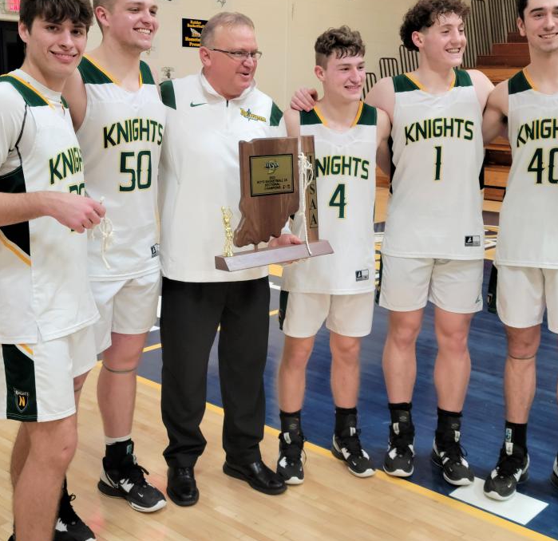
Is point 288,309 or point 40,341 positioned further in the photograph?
point 288,309

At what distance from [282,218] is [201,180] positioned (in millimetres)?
324

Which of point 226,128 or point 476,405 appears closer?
point 226,128

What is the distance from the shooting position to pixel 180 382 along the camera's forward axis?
2865mm

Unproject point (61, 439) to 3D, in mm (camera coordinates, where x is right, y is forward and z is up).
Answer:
(-614, 2172, -476)

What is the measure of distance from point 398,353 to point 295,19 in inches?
394

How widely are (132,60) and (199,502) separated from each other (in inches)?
65.0

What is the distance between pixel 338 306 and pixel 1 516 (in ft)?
4.84

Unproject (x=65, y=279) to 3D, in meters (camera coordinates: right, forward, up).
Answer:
(-0.60, 2.13, -0.02)

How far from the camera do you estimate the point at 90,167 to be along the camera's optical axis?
2.57 meters

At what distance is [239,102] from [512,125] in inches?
41.1

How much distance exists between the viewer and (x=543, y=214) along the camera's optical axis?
2791 millimetres

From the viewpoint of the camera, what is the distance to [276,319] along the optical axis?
17.2 ft

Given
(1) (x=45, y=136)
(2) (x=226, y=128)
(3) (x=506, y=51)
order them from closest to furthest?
(1) (x=45, y=136), (2) (x=226, y=128), (3) (x=506, y=51)

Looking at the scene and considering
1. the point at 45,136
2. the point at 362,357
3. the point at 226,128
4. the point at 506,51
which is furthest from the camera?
the point at 506,51

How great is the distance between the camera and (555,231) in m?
2.78

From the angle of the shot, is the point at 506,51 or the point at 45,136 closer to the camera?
the point at 45,136

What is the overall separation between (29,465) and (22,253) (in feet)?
1.98

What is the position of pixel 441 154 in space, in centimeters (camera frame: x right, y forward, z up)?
(64, 293, 46)

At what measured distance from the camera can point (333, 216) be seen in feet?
9.69

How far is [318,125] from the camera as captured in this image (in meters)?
2.94

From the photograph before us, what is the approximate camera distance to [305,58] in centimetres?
1254

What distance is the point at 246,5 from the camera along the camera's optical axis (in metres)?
11.4
